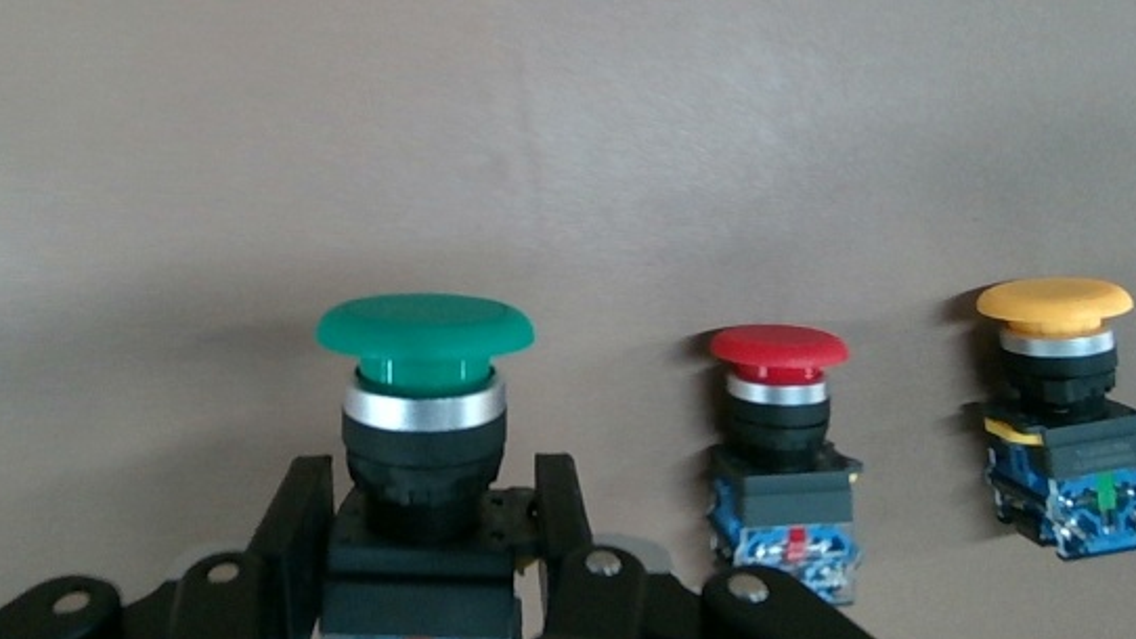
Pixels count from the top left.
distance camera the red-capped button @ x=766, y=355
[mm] Approximately 230 millimetres
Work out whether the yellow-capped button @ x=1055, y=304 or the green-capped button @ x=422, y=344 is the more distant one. The yellow-capped button
